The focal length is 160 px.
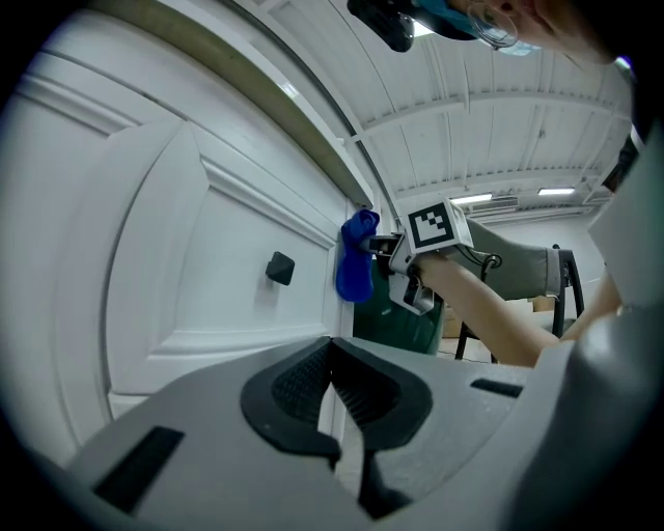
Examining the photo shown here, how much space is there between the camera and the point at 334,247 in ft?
0.93

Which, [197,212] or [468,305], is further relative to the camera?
[468,305]

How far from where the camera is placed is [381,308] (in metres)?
0.62

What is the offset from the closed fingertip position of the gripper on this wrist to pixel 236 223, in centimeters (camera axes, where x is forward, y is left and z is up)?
(2.7, 10.3, 9.2)

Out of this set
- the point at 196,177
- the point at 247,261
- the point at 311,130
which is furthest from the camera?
the point at 311,130

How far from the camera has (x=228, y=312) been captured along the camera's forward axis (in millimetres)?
124

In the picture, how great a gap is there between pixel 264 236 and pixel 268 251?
1.7 centimetres

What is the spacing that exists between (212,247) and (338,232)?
0.720ft

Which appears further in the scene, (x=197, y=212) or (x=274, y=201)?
(x=274, y=201)

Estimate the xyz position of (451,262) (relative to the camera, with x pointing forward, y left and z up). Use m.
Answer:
(0.194, -0.171, -0.001)

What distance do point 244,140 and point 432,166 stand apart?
351.4 cm

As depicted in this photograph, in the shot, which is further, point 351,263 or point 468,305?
point 351,263

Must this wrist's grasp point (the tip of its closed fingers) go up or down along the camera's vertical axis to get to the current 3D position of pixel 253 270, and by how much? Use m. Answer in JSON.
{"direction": "up", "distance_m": 0.045}

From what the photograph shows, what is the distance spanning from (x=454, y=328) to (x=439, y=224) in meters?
3.06

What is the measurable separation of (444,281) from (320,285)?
0.614ft

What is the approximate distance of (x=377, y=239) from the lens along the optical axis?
26.5cm

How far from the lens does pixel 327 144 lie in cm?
22.3

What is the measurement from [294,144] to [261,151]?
0.08 m

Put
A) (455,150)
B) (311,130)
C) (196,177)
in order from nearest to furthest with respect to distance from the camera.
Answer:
(196,177)
(311,130)
(455,150)

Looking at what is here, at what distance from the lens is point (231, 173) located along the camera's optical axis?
125 mm

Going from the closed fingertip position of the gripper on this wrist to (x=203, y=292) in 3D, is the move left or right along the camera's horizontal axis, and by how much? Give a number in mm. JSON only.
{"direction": "left", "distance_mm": 115}

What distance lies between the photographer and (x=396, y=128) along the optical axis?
1.83m

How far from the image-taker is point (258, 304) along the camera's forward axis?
154 millimetres

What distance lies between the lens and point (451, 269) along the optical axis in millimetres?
191

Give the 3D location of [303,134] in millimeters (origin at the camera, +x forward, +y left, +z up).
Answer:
(202, 46, 201)

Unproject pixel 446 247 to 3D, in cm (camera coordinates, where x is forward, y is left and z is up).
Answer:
(17.2, -14.4, 1.9)

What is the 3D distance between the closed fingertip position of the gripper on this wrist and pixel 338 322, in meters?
0.17
